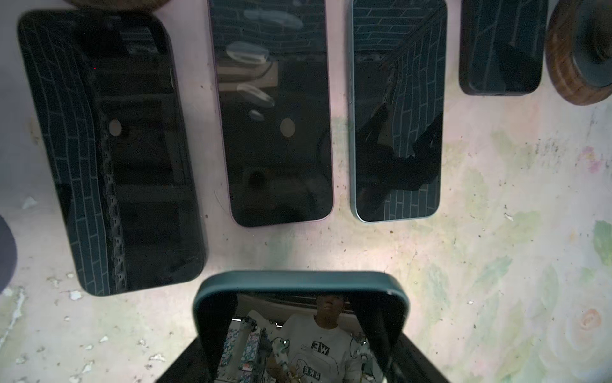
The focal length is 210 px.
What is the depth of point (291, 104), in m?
0.140
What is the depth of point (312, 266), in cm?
16.2
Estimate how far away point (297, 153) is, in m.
0.145
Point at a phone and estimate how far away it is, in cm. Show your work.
Pixel: (268, 35)
Opposite edges: (220, 114), (329, 108)
Size in pixels = √((329 - 220)² + (114 - 108)²) = 109 px
Physical size ≈ 7.1 cm
Depth = focal length × physical size / size in pixels = 210 × 7.1 / 109 = 13.7 cm
